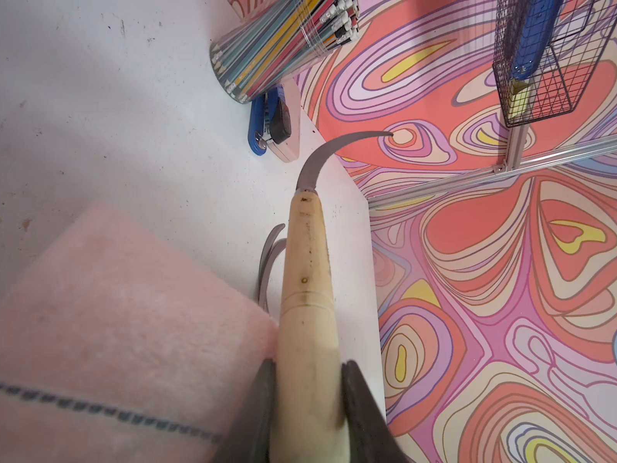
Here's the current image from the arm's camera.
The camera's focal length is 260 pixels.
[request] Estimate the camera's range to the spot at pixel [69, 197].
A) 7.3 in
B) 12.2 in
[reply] A
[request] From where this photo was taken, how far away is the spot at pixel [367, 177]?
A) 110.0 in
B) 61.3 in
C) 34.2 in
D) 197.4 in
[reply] C
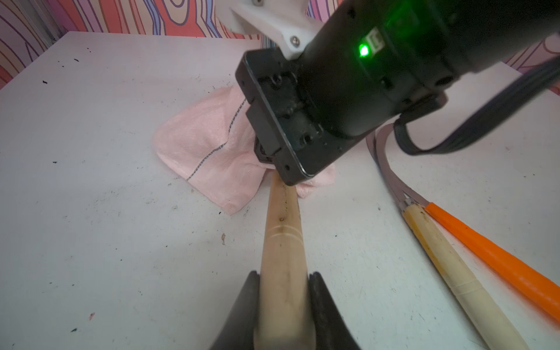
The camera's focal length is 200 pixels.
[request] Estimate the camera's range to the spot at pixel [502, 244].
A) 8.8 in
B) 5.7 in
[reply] A
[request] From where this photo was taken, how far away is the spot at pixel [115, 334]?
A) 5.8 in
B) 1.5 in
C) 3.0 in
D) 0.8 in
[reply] A
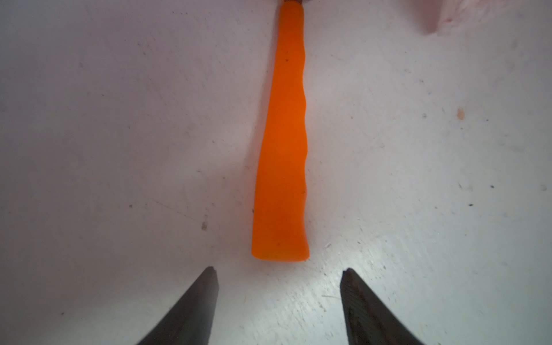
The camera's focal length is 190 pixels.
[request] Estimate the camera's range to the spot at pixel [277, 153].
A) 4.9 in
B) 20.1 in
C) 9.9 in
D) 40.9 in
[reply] A
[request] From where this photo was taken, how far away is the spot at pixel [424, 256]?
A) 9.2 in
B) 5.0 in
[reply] B
